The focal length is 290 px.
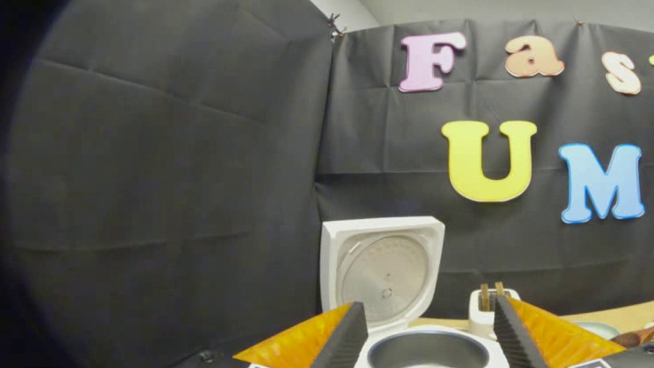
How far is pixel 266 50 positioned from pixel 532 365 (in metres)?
1.151

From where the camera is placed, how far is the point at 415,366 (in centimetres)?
48.6

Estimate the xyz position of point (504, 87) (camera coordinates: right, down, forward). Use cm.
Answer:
(64.7, -43.3, 86.2)

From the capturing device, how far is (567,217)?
66.8cm

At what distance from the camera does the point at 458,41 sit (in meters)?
1.005

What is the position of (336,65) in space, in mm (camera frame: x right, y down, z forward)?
(11, -669, 1318)

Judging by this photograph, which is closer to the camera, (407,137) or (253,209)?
(253,209)

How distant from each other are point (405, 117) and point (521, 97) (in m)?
0.469

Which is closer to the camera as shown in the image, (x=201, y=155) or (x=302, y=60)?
(x=201, y=155)

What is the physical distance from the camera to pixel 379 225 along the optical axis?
46.1cm

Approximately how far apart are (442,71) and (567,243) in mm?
914

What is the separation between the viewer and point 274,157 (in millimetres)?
1025

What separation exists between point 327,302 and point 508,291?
1.670 ft

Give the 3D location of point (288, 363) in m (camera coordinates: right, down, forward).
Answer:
(-0.022, 0.077, 0.090)

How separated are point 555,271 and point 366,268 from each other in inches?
27.47

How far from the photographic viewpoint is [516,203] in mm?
782

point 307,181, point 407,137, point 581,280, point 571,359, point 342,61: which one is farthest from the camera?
point 342,61

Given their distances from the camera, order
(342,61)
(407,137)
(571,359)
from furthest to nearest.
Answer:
1. (342,61)
2. (407,137)
3. (571,359)

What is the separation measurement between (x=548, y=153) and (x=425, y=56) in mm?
719

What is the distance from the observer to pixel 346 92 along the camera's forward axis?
124.0 cm

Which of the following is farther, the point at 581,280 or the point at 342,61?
the point at 342,61

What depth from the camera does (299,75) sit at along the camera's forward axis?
113.6 centimetres

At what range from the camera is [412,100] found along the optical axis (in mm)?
1065
